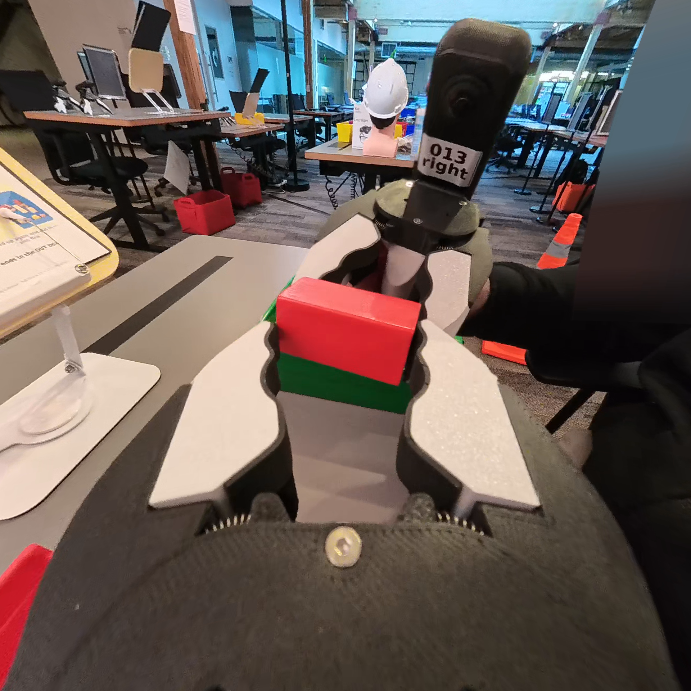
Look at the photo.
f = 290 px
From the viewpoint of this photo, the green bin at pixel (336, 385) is 0.393 metres away.
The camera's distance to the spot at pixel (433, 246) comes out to 0.188 metres.
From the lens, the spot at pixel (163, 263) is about 0.732 metres away.
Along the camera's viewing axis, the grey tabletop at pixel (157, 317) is 0.561 metres out.
